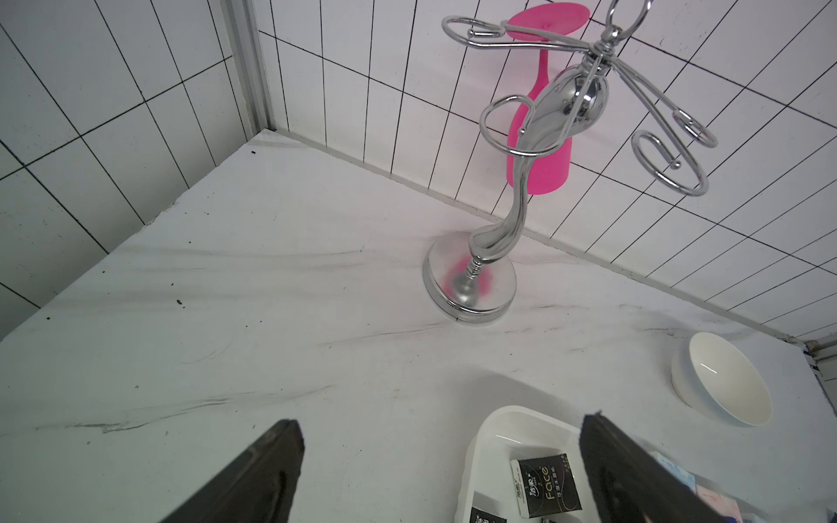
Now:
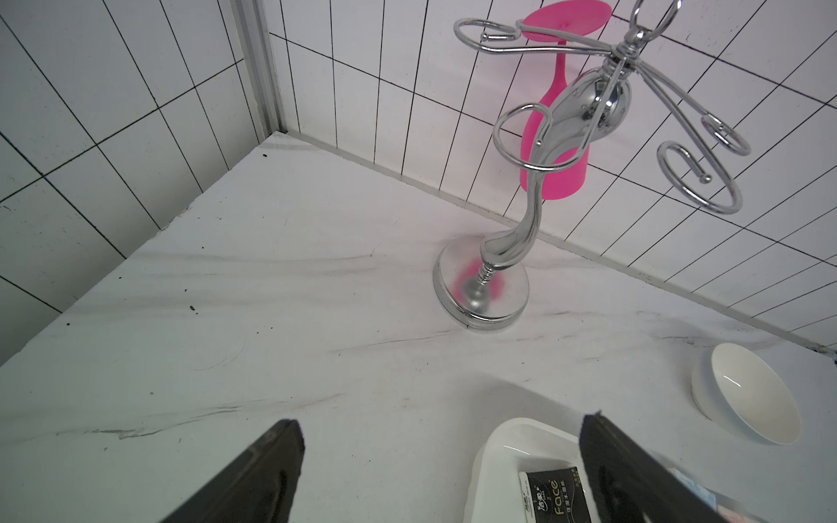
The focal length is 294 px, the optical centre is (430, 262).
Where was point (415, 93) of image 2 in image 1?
[404, 92]
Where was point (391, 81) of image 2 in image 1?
[380, 80]
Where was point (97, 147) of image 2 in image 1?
[81, 138]
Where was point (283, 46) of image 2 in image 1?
[272, 44]
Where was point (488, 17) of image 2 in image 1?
[475, 16]
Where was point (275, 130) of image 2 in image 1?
[263, 127]
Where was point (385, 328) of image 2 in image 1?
[376, 322]
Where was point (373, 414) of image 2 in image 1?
[364, 405]
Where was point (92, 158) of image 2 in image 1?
[75, 149]
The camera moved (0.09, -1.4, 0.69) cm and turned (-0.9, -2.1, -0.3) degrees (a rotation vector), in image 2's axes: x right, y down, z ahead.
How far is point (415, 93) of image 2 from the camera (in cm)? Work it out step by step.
Match in image 1: (404, 92)
Lens distortion: small, but non-square pixels can throw off triangulation
Depth ≈ 45.2 cm
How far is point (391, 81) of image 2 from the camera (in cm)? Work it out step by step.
Match in image 1: (380, 80)
Lens distortion: small, but non-square pixels can throw off triangulation
Depth ≈ 44.8 cm
